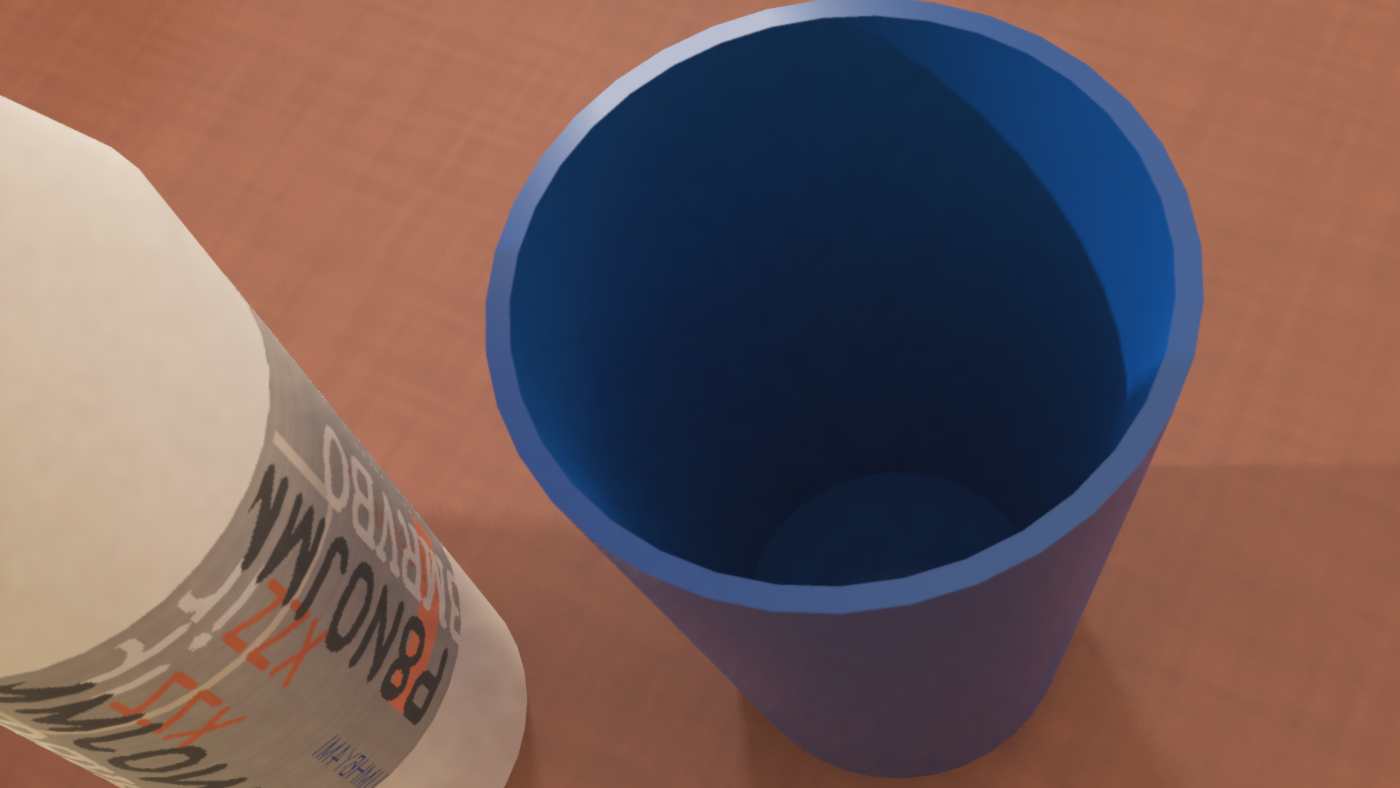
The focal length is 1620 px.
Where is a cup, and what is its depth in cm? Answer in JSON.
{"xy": [853, 357], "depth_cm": 26.6}
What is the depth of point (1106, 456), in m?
0.221
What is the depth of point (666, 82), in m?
0.207
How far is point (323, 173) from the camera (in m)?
0.357
